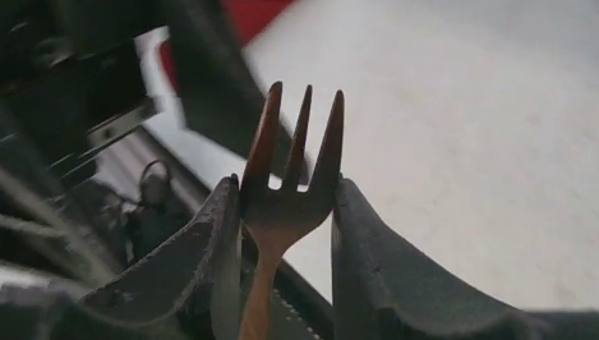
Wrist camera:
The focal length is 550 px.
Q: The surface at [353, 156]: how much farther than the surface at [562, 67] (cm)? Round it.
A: approx. 11 cm
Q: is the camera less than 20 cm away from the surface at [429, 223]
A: no
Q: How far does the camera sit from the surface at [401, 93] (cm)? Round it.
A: approx. 41 cm
